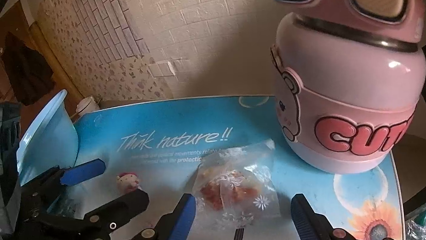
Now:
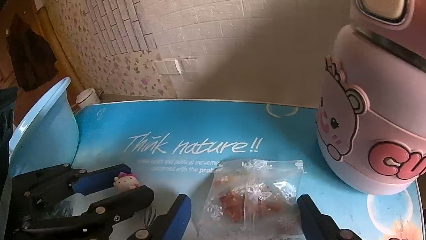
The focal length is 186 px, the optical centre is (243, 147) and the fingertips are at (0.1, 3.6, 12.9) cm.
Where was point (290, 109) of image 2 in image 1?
[260, 99]
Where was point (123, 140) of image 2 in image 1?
[117, 141]
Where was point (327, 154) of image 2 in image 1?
[285, 136]
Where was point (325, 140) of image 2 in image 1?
[281, 123]
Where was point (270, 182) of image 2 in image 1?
[242, 167]
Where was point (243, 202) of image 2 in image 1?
[219, 190]
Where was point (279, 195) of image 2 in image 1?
[252, 177]
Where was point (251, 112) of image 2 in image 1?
[224, 105]
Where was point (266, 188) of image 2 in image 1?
[238, 174]
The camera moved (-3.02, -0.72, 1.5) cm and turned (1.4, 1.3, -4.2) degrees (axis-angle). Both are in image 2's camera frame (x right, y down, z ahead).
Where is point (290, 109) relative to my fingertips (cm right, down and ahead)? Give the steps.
Match in image 1: (260, 99)
Lens distortion: small
With the camera's turn undone = (260, 99) rotated by (-1.4, -1.3, 4.2) degrees = (259, 105)
Shift in x = 259 - 290 = -31 px
Pixels from centre = 259 - 243 = 16 px
Depth = (focal length * move right - pixels from centre * move ahead) / shift = (186 * (-3.02) - 16 * 1.5) / (-31) = (-561.72 - 24) / (-31) = -585.72 / (-31) = 18.9 cm
Right of the camera: about 5.0 cm
Down from the camera: about -4.0 cm
From the fingertips = (right, down, depth) - fingertips = (5.0, -4.0, 18.9) - (0.1, 3.6, 12.9) = (4.9, -7.6, 6.0) cm
Between the fingers? no
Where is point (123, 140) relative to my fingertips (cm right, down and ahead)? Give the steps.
Match in image 1: (117, 141)
Lens distortion: too large to triangulate
Estimated depth: about 19.1 cm
Right of the camera: about -14.5 cm
Down from the camera: about -0.9 cm
From the fingertips = (right, down, depth) - fingertips = (-14.5, -0.9, 19.1) - (0.1, 3.6, 12.9) = (-14.6, -4.5, 6.2) cm
Between the fingers? no
